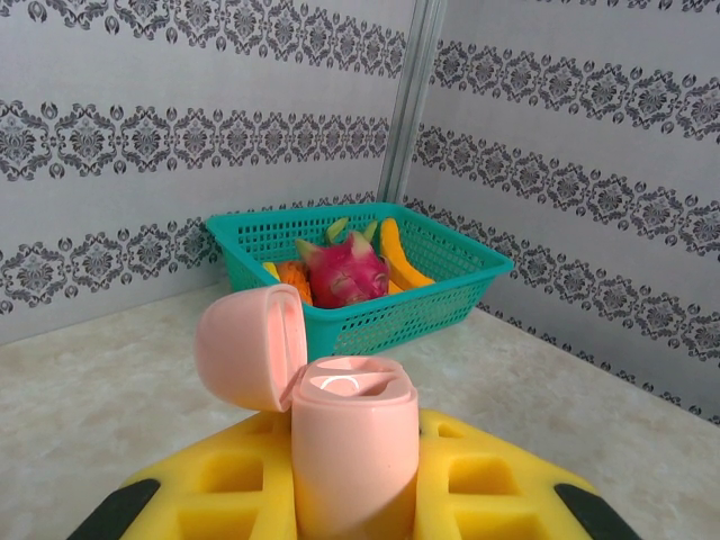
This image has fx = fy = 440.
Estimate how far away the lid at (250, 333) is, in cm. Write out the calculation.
Physical size ≈ 2.1 cm
Opposite edges: (250, 289), (250, 408)
Apparent size = 408 - 289 = 119 px
Depth = focal length · physical size / apparent size = 440 · 2.1 / 119 = 7.8 cm
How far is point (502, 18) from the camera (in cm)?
65.4
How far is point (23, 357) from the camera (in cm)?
43.5
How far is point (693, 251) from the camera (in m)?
0.570
